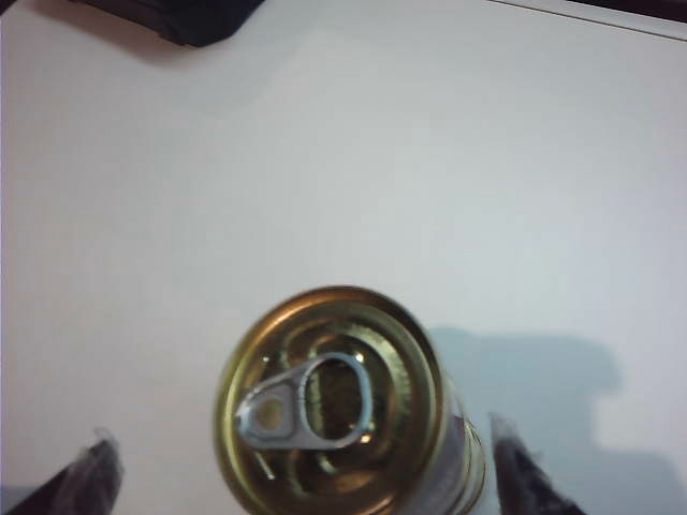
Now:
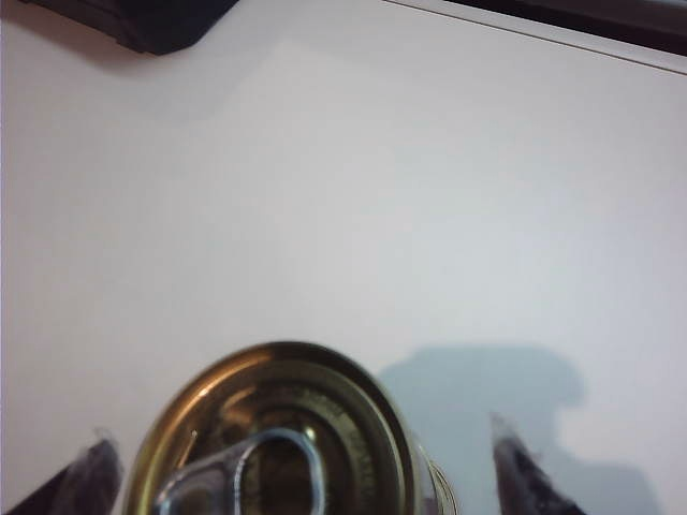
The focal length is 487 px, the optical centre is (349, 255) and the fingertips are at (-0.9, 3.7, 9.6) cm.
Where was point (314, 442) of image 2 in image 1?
[362, 362]
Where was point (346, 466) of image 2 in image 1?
[387, 379]
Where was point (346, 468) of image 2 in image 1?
[387, 381]
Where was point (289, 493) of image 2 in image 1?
[343, 399]
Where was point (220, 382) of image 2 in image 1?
[287, 319]
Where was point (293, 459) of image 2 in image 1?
[345, 375]
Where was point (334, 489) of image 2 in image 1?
[378, 396]
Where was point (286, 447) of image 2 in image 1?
[339, 367]
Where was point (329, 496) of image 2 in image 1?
[374, 401]
